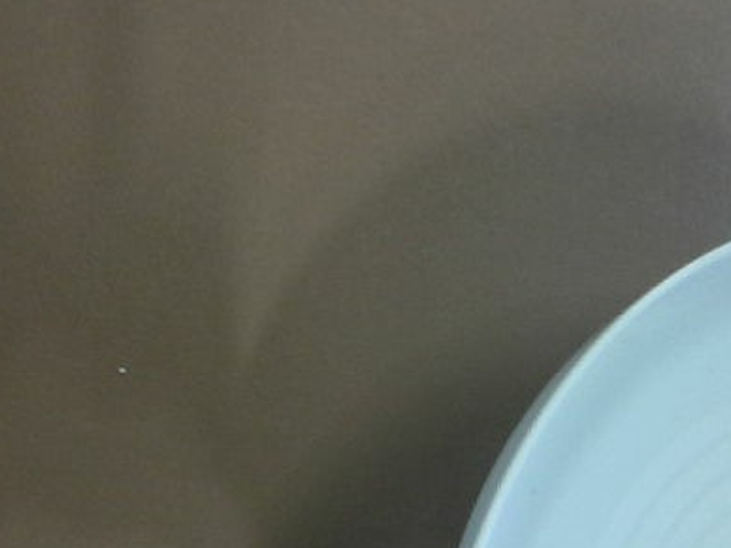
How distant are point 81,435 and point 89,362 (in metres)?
0.014

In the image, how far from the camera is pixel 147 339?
0.565 feet

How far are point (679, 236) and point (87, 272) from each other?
0.459ft

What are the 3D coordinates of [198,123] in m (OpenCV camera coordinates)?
(-0.033, -0.030, 0.172)

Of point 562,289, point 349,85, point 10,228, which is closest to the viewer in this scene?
point 10,228

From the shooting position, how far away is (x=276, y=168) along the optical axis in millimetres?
179

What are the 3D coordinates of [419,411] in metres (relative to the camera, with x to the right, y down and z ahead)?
(0.012, 0.031, 0.194)

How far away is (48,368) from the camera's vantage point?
0.166 metres

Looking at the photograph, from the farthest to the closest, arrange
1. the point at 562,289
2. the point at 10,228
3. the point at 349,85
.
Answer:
the point at 562,289
the point at 349,85
the point at 10,228

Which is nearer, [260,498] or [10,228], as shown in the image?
[10,228]

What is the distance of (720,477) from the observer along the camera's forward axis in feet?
0.636

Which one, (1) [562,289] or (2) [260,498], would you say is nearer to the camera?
(2) [260,498]

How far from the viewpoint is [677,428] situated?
18.9 centimetres

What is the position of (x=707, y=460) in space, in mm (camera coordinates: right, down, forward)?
(75, 41, 192)

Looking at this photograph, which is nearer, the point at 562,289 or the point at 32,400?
the point at 32,400

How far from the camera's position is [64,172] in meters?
0.164

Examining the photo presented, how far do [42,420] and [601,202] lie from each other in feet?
0.433

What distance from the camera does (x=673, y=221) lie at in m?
0.215

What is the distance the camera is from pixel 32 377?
165 millimetres

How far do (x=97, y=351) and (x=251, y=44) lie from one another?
2.65 inches

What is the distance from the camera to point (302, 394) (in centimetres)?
18.4

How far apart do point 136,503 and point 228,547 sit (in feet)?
0.071
